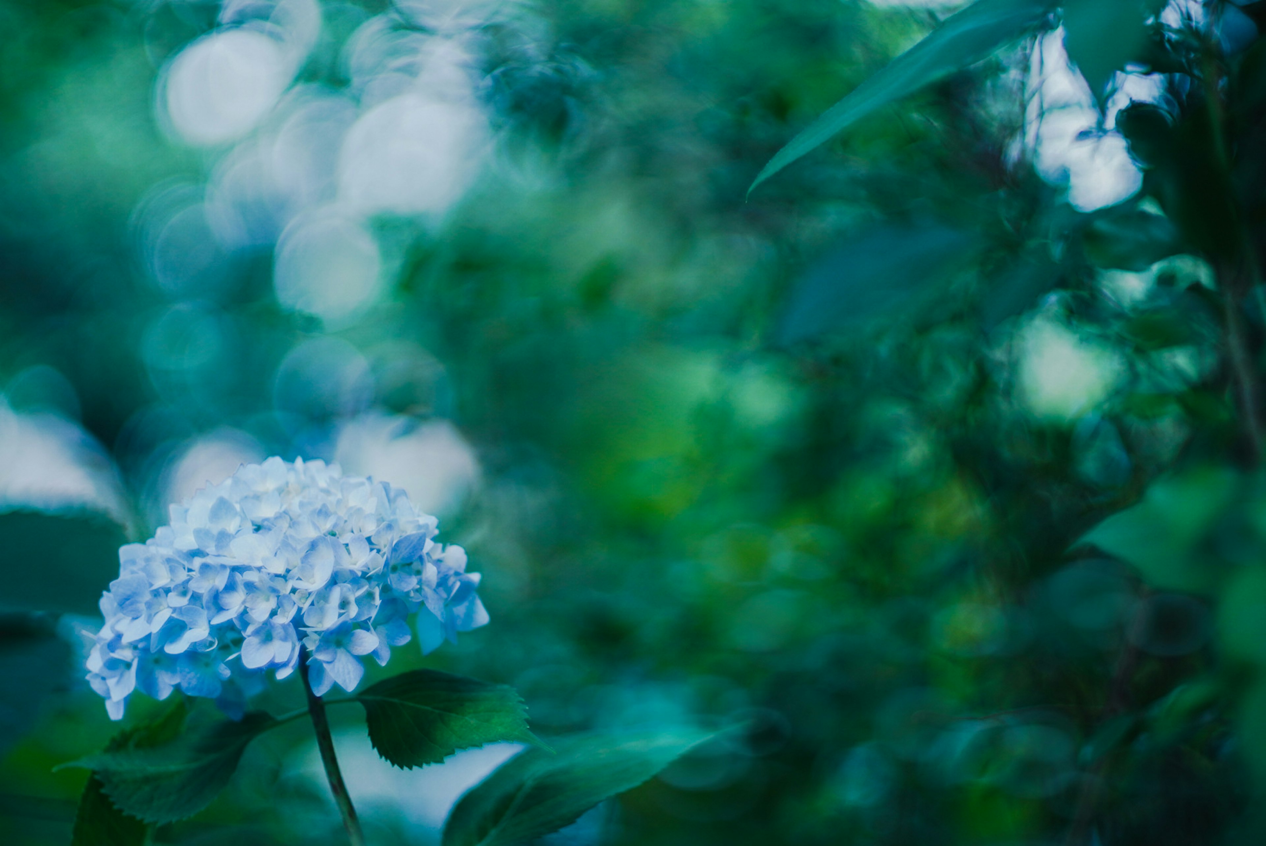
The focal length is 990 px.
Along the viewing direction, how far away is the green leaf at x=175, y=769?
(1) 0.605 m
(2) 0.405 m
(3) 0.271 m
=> (2) 0.405 m
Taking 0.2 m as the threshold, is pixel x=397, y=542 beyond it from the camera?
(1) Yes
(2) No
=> (1) Yes
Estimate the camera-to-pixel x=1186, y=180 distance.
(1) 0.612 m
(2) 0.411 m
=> (2) 0.411 m
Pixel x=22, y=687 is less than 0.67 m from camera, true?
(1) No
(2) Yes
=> (2) Yes
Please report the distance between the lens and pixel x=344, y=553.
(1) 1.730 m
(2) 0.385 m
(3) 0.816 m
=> (2) 0.385 m
